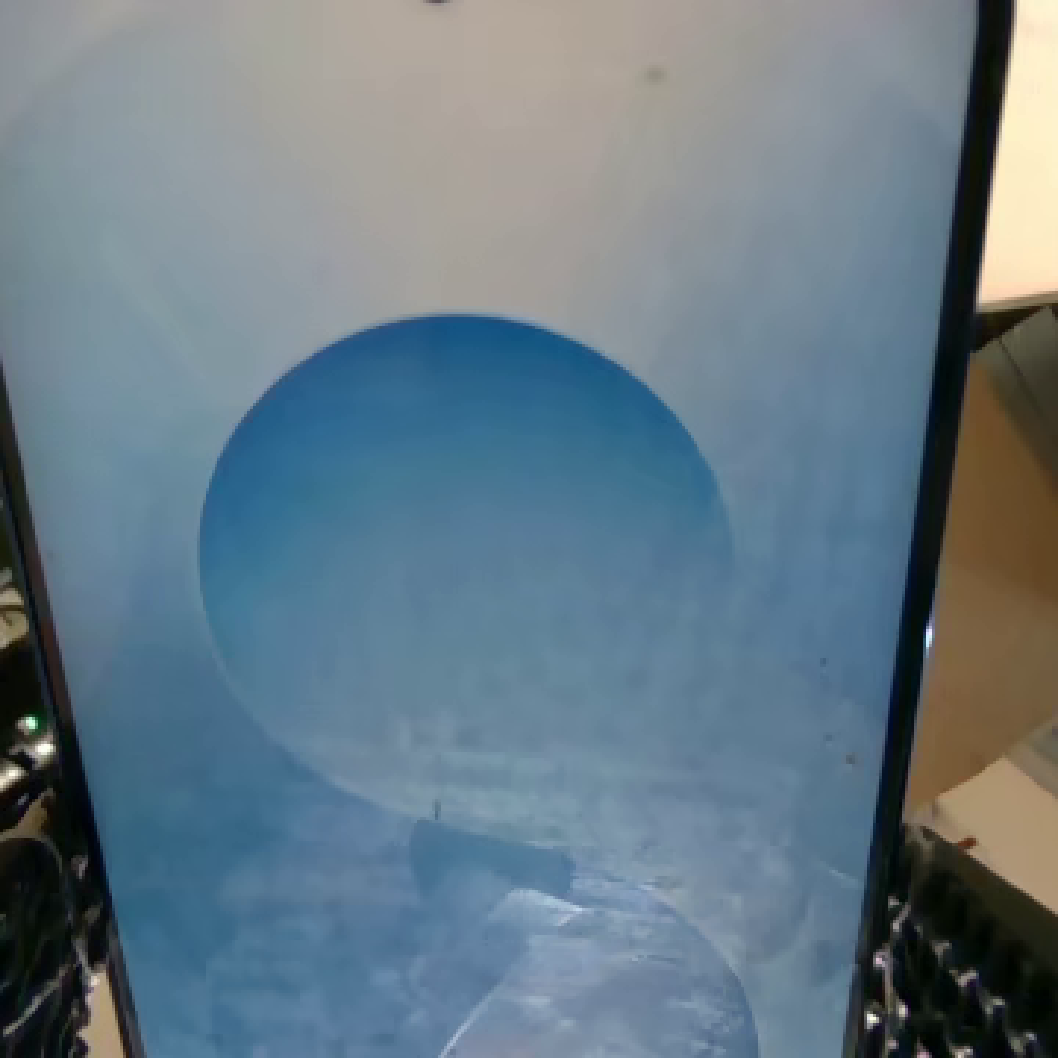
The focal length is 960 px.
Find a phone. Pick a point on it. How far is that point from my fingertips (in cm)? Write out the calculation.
Where the fingertips would meet: at (485, 868), depth ≈ 9.5 cm
Phone: at (471, 283), depth ≈ 7.4 cm
Ahead = object depth - fingertip depth = 7.4 - 9.5 = -2.1 cm
Right of the fingertips ≈ -0.1 cm
Down from the fingertips ≈ -5.3 cm
Distance = sqrt(ahead^2 + right^2 + down^2) = sqrt((-2.1)^2 + (-0.1)^2 + (-5.3)^2) = 5.7 cm
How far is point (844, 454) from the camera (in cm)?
7.7
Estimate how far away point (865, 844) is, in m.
0.089
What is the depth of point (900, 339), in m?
0.074
